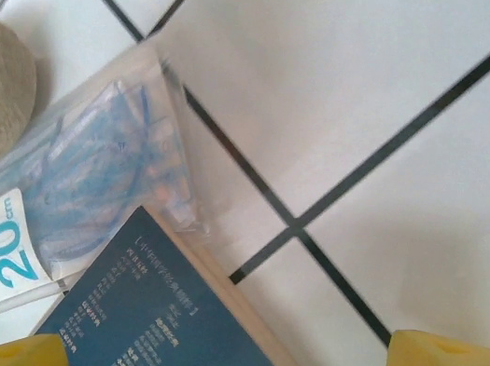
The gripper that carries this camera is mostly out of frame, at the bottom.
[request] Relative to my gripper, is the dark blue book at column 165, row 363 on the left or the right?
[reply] left
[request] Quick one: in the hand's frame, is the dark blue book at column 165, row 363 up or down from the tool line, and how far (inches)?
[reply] down 1.1 in
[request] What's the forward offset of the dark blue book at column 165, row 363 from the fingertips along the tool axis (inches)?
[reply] roughly 0.9 in
